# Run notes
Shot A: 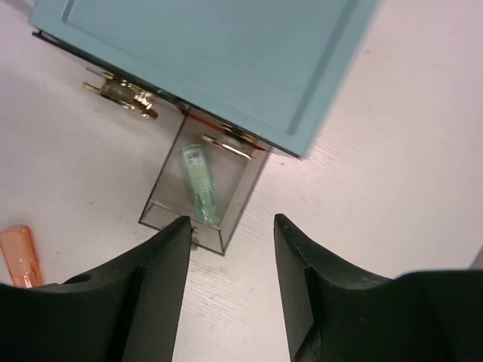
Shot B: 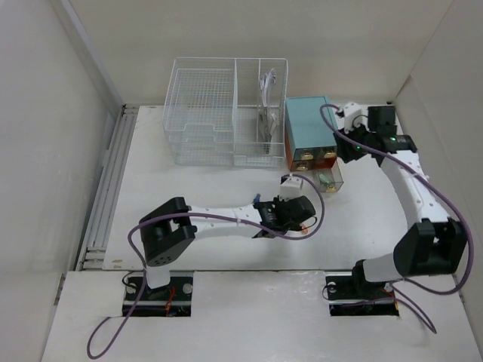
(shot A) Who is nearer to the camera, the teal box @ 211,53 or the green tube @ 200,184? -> teal box
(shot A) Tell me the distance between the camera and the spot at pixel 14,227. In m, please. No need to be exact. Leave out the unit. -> 0.29
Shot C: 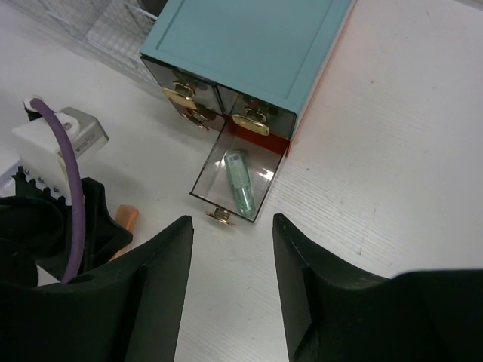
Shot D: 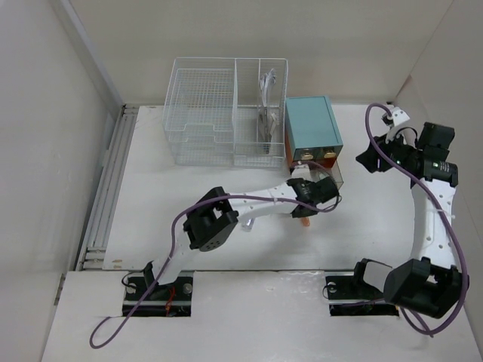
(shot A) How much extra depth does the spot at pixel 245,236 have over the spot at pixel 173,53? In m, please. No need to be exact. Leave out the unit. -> 0.17
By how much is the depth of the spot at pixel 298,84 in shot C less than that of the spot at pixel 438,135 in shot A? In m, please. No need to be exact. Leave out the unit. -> 0.09
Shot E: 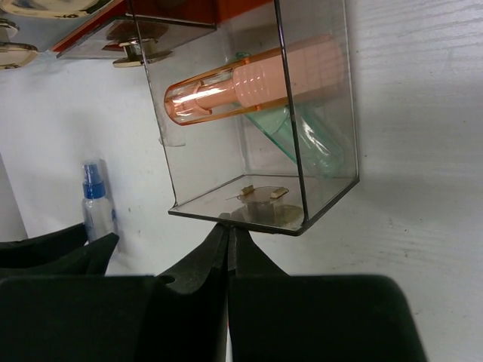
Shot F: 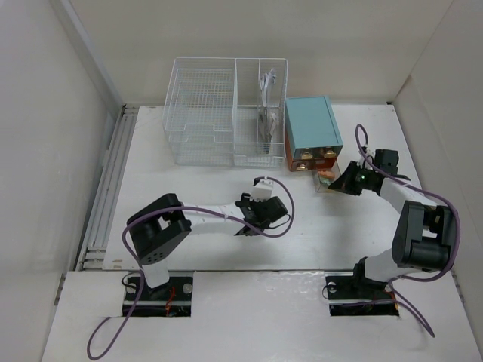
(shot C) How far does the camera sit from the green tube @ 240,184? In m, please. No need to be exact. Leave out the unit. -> 0.38
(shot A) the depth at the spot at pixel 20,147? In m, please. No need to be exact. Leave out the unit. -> 0.29
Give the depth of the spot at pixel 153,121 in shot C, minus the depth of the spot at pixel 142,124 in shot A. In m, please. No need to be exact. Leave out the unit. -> 0.12
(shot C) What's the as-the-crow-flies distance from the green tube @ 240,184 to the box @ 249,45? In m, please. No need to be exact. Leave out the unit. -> 0.17
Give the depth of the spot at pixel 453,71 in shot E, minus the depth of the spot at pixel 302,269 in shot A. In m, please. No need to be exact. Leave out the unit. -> 0.04
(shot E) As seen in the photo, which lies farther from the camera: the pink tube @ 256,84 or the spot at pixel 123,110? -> spot at pixel 123,110
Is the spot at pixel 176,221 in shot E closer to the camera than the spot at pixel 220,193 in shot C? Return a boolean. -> true
